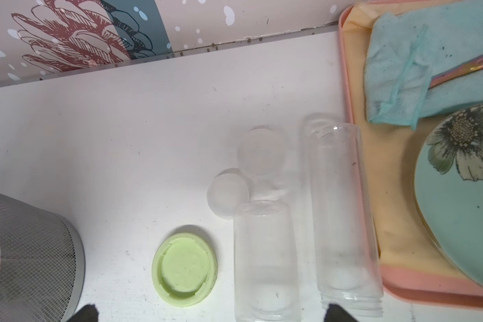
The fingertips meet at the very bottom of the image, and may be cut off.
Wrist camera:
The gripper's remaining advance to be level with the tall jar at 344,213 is 16.7 cm.
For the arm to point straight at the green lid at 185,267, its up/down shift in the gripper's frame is 12.3 cm down.
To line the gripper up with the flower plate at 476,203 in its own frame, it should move 27.4 cm to the right and 3.3 cm down.
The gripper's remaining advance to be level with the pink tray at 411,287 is 10.5 cm.
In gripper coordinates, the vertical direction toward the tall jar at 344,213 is down.
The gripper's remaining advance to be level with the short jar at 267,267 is 14.0 cm.
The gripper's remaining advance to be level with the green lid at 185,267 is 14.9 cm.
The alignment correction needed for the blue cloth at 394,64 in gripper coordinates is 23.7 cm to the right and 8.6 cm up.
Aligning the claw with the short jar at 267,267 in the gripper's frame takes 6.7 cm to the right and 11.3 cm down.
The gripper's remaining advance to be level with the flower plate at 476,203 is 14.4 cm.
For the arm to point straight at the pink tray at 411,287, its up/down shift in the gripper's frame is 10.4 cm down.
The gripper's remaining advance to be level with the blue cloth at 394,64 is 27.0 cm.
